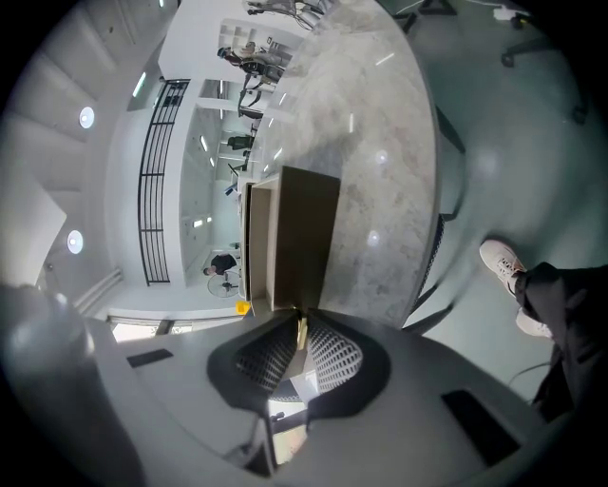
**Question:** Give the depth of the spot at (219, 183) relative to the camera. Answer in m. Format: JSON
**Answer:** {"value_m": 6.23}

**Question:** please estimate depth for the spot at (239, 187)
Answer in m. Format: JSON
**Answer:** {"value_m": 0.61}

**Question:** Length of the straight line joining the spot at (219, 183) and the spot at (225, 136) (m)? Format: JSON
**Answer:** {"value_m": 2.62}

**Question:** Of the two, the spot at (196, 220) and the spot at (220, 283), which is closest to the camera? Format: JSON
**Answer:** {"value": "spot at (220, 283)"}

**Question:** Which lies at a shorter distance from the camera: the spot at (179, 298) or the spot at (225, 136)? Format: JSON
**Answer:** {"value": "spot at (179, 298)"}

